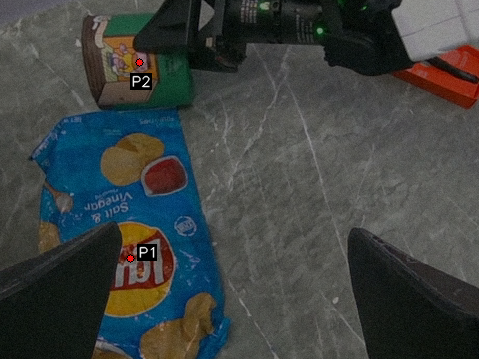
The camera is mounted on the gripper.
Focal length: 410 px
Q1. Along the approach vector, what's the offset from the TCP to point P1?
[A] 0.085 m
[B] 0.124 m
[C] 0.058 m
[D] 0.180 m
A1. [B]

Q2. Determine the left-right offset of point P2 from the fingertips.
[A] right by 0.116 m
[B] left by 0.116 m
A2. [B]

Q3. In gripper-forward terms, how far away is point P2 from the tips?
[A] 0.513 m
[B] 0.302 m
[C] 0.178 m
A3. [B]

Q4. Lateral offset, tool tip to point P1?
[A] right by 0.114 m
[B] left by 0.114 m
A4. [B]

